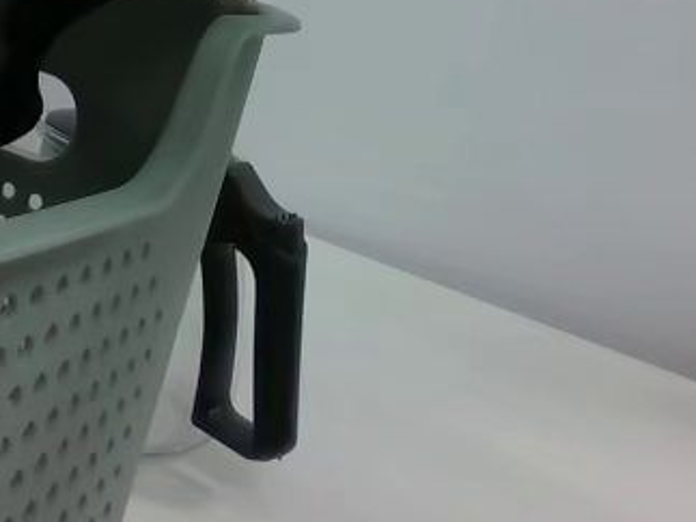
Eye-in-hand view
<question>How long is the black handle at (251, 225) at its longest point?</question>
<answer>0.104 metres.</answer>
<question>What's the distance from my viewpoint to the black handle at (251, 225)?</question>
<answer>0.486 metres.</answer>
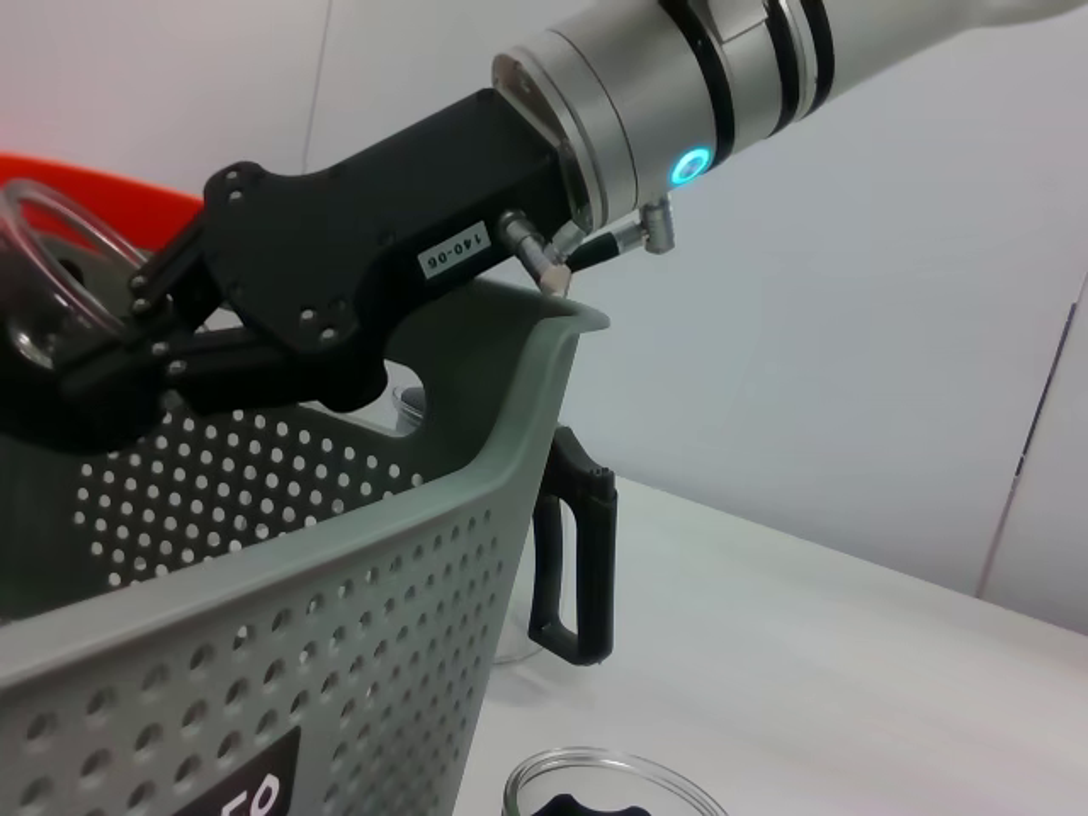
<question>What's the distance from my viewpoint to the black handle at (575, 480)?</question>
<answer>0.471 metres.</answer>
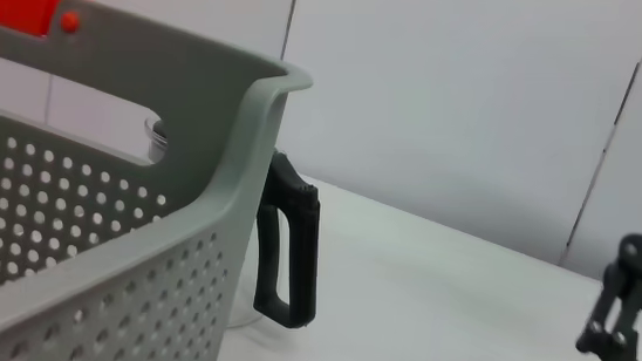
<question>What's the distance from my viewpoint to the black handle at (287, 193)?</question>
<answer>0.435 metres.</answer>
